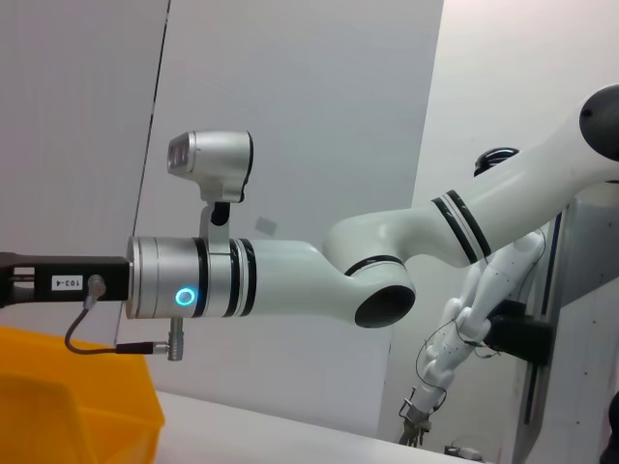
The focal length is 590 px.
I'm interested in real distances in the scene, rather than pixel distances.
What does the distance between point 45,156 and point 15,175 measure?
4.9cm

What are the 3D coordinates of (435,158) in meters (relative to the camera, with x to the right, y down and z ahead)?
(0.559, -0.323, 2.497)

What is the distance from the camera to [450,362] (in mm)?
1925

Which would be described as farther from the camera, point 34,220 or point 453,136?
point 453,136

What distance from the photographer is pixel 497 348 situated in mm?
1957

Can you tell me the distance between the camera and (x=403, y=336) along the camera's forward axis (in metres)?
2.489

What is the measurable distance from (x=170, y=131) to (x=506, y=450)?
1.740 meters

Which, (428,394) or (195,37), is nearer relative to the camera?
(195,37)

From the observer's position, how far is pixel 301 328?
33.09 inches

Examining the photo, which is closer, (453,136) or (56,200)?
(56,200)

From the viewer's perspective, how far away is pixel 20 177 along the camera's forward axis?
82.9cm

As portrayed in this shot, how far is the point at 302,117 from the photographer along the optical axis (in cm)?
84.8

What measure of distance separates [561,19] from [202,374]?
2246 millimetres

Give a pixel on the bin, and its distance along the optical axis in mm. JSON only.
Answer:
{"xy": [68, 405], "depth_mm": 429}

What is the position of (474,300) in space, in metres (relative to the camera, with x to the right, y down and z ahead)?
(0.596, 0.230, 2.066)

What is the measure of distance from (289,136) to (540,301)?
147.1 centimetres

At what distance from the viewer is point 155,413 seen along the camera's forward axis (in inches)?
21.80

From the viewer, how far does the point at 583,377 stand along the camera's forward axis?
1917mm
